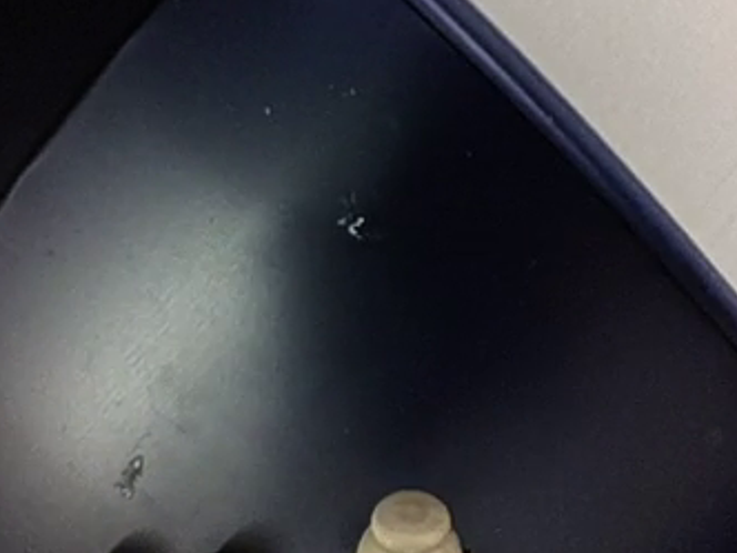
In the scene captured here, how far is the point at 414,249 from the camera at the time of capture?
0.120 m

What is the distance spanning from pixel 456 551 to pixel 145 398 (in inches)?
2.65

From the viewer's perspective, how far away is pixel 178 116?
11.5 cm

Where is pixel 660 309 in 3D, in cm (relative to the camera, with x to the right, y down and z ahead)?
(4.8, 0.6, 12.1)

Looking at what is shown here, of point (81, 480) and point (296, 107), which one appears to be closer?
point (296, 107)

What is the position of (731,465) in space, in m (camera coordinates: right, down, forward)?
(0.067, 0.036, 0.128)

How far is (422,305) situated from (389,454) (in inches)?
1.08

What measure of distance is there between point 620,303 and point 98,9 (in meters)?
0.091

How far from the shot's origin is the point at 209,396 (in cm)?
12.8

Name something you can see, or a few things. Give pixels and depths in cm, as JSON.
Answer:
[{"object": "blue tray", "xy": [269, 138], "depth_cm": 11.6}]

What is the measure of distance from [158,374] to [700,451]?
0.097 m

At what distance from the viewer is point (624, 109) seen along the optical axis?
0.374 ft

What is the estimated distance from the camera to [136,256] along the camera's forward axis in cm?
12.2

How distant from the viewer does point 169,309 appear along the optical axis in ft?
0.408

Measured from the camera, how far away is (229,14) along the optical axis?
4.37 inches

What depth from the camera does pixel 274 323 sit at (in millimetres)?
124
